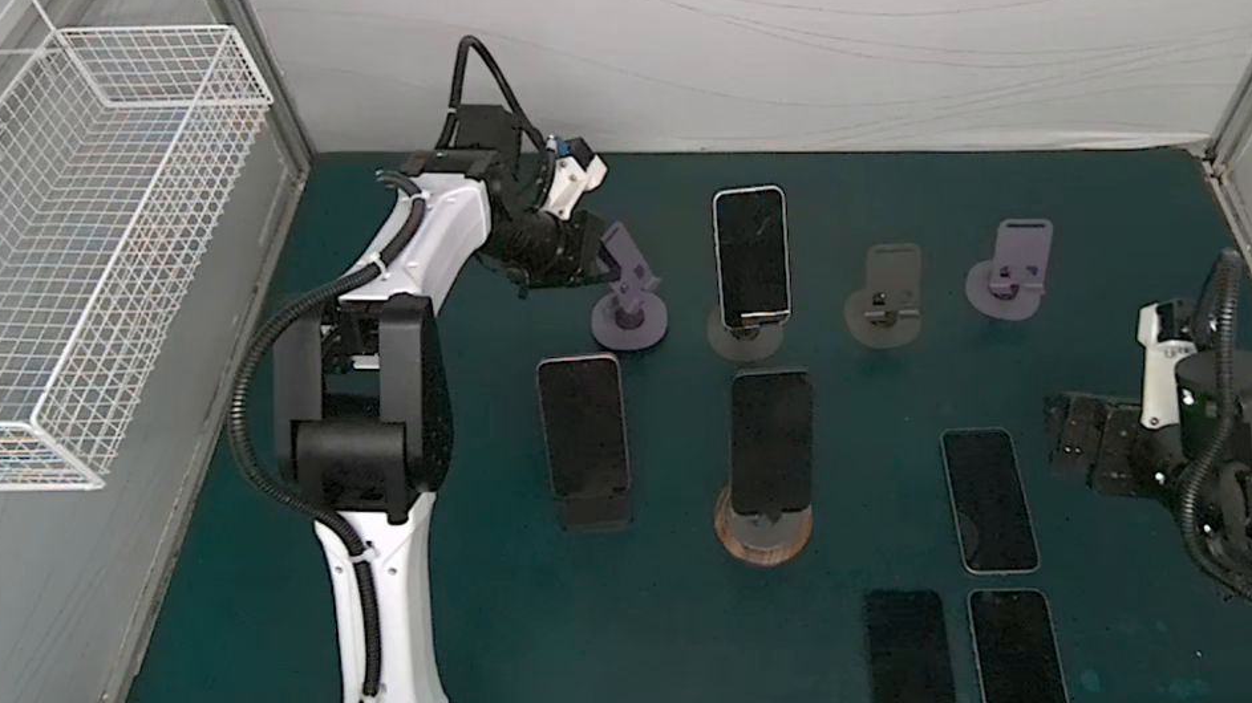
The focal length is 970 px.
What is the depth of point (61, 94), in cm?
78.1
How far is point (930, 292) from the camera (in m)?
1.040
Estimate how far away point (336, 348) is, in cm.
62.4
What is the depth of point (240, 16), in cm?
108.6
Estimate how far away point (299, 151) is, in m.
1.244
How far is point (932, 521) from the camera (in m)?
0.927
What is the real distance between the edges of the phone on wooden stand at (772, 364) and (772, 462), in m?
0.092
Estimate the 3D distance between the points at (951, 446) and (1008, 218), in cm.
24.7
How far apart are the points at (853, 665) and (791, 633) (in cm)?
5.9
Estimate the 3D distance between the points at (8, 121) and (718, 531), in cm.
66.9
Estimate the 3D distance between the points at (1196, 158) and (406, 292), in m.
1.053
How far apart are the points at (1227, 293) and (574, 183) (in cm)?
60.0
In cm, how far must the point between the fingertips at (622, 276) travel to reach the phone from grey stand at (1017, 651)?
51.0
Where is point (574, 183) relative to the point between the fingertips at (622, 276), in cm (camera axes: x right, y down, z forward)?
-4.2, -9.3, -4.9
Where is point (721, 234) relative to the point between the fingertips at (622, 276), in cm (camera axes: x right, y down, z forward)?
10.3, -4.4, -2.2
